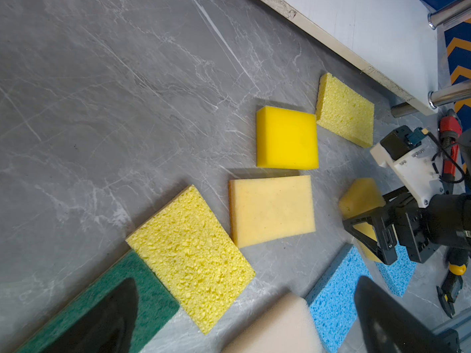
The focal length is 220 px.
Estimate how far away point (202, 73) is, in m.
0.267
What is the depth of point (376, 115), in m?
0.420
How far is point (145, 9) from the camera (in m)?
0.245
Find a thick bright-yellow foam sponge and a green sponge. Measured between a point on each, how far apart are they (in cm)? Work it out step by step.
Thick bright-yellow foam sponge: pixel (180, 242), depth ≈ 21.7 cm
Green sponge: pixel (158, 306), depth ≈ 19.9 cm
Offset in the image plane ≈ 5.1 cm
Depth offset = 21.7 - 19.9 = 1.8 cm
Straight-line distance = sqrt(offset in the image plane^2 + depth offset^2) = sqrt(5.1^2 + 1.8^2) = 5.4 cm
